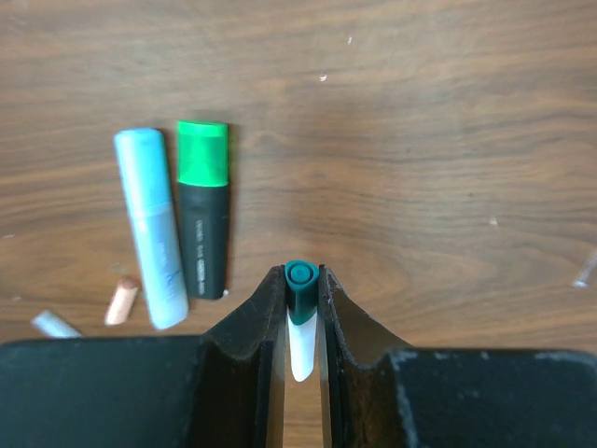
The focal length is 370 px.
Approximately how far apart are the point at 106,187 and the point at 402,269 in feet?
0.60

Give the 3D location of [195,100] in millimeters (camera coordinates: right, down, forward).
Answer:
(-59, -69, 195)

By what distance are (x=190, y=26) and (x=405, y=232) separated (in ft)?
0.51

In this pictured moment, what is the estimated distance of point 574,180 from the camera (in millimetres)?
189

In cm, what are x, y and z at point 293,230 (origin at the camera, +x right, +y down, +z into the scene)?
(-0.7, 0.0, 21.4)

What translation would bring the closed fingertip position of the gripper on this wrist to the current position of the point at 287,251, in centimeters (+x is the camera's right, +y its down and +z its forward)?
(-0.9, -0.5, 7.0)

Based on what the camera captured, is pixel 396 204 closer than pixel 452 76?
No

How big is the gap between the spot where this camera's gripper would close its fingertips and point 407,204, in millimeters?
84

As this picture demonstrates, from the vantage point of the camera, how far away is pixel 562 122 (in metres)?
0.18

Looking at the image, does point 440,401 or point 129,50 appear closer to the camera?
point 440,401

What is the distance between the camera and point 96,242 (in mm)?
231

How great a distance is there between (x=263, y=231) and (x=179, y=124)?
7.4cm

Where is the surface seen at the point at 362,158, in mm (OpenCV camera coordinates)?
(30, -38, 196)

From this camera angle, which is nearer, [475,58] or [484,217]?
[475,58]

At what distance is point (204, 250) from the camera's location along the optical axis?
0.21 meters

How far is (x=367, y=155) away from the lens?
0.20 meters

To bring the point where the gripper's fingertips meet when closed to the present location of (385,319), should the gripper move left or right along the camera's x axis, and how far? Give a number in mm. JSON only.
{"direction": "right", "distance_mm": 51}

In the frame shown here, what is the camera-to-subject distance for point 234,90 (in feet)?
0.63

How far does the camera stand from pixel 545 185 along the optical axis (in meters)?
0.19

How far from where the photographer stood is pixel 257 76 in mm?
188

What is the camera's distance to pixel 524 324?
0.721 ft

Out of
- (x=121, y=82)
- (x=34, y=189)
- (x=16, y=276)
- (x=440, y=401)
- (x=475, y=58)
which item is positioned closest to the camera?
(x=440, y=401)

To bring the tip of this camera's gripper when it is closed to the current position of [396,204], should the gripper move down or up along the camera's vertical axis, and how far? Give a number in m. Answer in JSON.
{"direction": "up", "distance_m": 0.032}

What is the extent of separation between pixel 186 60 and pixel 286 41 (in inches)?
2.11

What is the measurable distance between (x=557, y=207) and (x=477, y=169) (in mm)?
49

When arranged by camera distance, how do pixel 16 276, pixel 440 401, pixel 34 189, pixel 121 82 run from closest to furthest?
pixel 440 401 → pixel 121 82 → pixel 34 189 → pixel 16 276

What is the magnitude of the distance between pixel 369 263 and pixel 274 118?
0.10 meters
